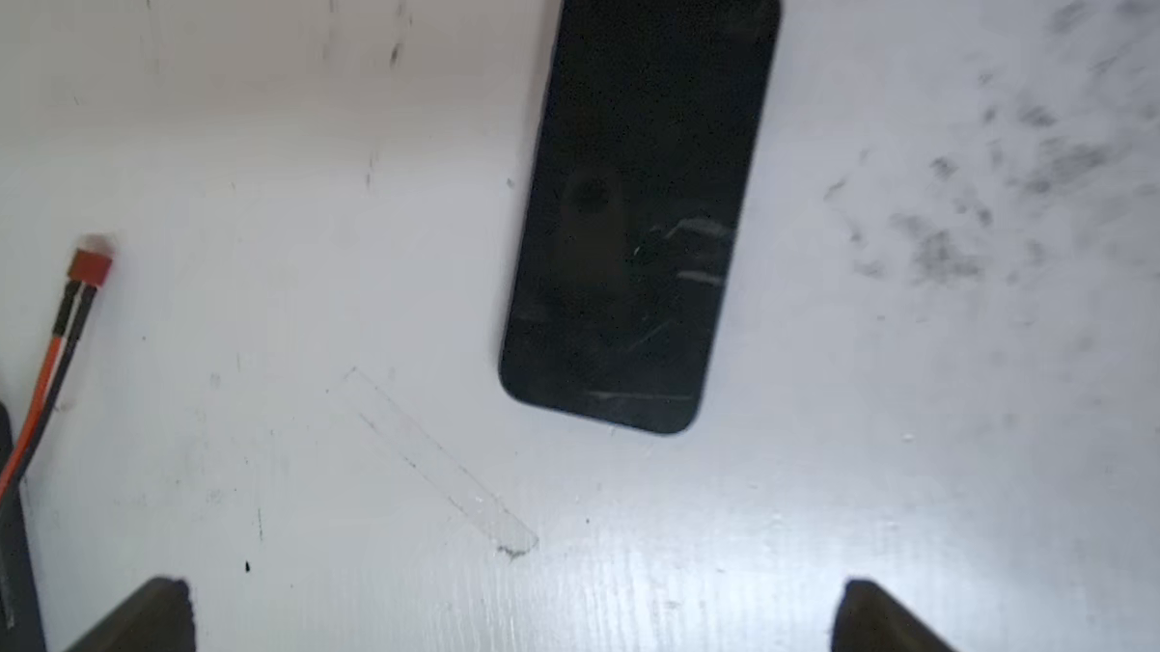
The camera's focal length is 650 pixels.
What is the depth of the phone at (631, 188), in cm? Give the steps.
Real span ≈ 7.1 cm
Edge pixels: (532, 170), (740, 209)
Span in the image = √((740 − 532)² + (209 − 170)²) = 212 px
Distance from the camera = focal length × real span / span in the image = 650 × 7.1 / 212 = 21.8 cm
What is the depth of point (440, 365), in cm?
23.7
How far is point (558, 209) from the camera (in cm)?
22.4
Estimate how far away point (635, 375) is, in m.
0.22
